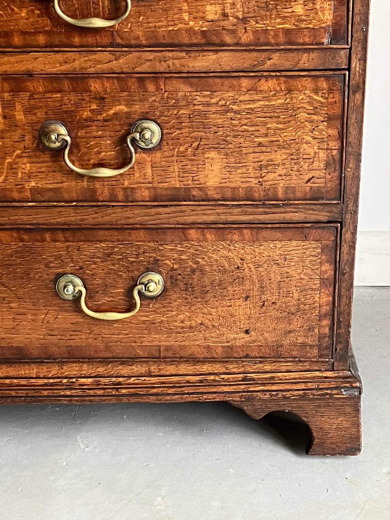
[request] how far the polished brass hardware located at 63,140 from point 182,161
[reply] about 118 mm
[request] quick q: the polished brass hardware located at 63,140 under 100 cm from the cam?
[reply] yes
